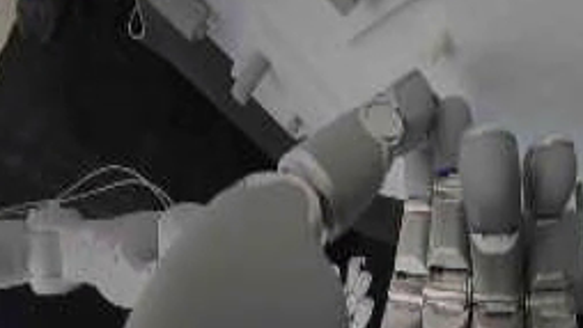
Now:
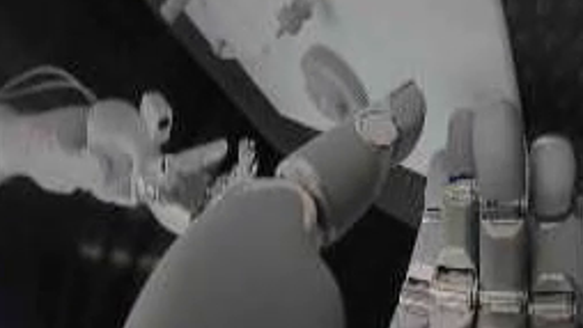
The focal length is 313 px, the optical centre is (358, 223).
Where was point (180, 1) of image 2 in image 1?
[247, 85]
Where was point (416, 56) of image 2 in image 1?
[580, 100]
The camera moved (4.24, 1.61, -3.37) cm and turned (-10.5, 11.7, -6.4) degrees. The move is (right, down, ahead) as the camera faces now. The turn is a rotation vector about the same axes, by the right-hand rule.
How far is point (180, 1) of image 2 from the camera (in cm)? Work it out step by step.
Match in image 1: (247, 85)
Lens distortion: too large to triangulate
Depth ~ 21.5 cm
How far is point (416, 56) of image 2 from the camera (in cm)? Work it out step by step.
Match in image 1: (580, 100)
Lens distortion: too large to triangulate
Depth ~ 14.3 cm
